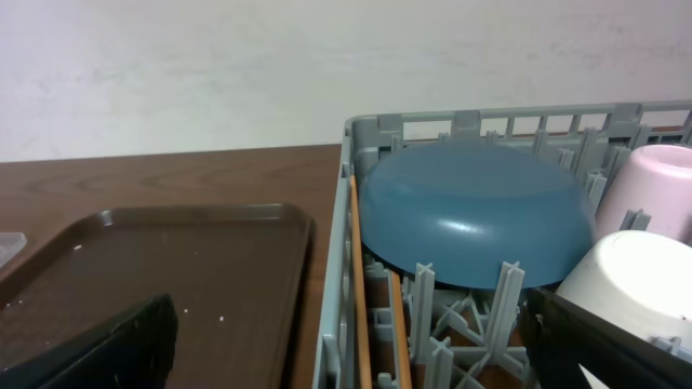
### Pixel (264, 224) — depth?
Approx. 42.4 centimetres

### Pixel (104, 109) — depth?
Approx. 60.0 centimetres

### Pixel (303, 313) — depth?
Approx. 30.6 centimetres

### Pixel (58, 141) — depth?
Approx. 63.2 centimetres

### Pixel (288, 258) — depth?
Approx. 36.6 centimetres

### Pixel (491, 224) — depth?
Approx. 23.0 centimetres

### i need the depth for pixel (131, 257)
Approx. 38.3 centimetres

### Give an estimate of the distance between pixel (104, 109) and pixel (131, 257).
Approx. 35.4 centimetres

